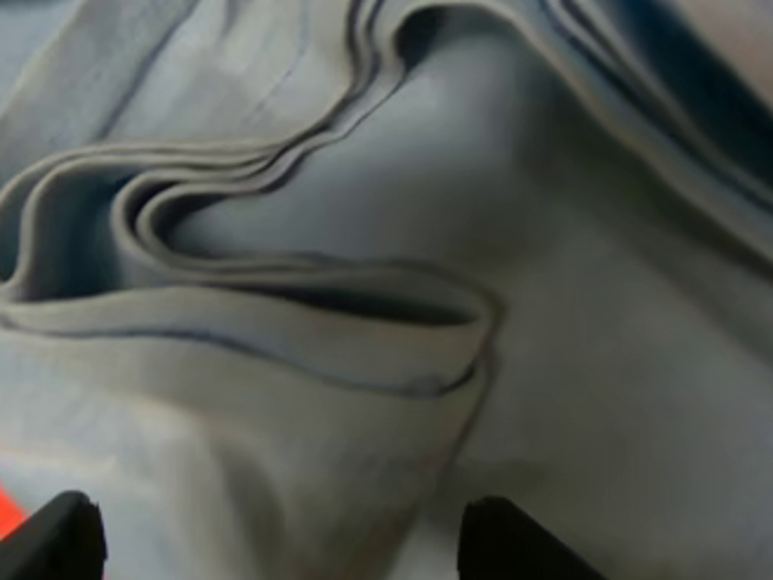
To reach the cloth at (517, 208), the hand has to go right.
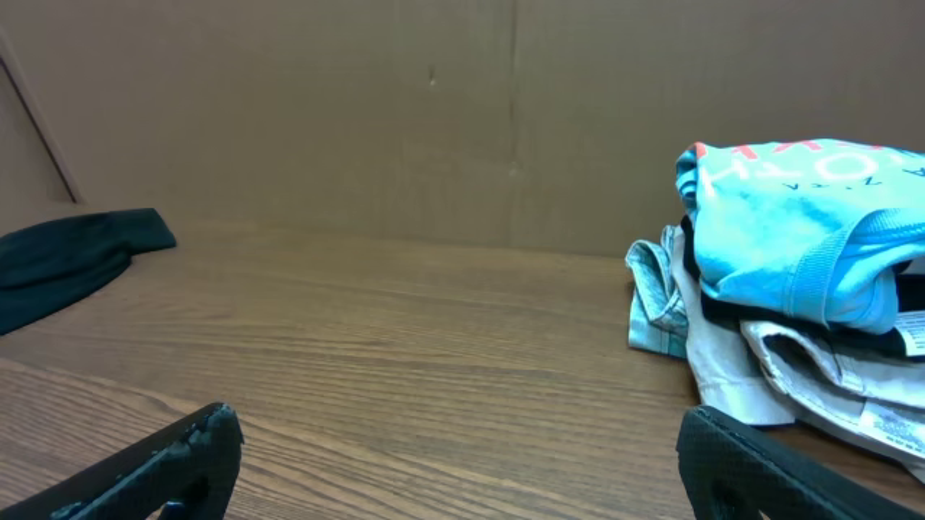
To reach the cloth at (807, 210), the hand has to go right.
